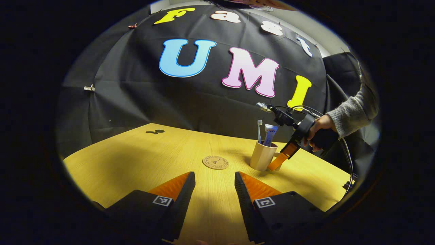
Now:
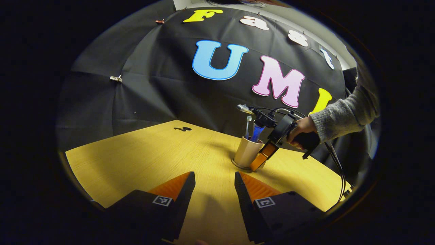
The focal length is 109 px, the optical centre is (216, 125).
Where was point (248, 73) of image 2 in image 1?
[217, 67]
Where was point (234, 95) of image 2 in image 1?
[203, 90]
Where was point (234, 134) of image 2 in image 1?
[211, 131]
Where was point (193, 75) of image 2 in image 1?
[160, 75]
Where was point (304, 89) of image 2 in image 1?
[279, 77]
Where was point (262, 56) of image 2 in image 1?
[231, 48]
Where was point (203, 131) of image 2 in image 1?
[177, 132]
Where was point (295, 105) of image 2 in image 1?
[272, 95]
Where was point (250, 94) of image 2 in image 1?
[220, 87]
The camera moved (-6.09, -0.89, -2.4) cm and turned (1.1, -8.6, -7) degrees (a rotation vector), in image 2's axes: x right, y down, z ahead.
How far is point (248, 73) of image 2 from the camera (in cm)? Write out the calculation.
In image 1: (217, 67)
Lens distortion: too large to triangulate
Estimated depth ≈ 56.3 cm
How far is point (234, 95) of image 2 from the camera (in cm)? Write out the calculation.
In image 1: (203, 90)
Lens distortion: too large to triangulate
Estimated depth ≈ 62.2 cm
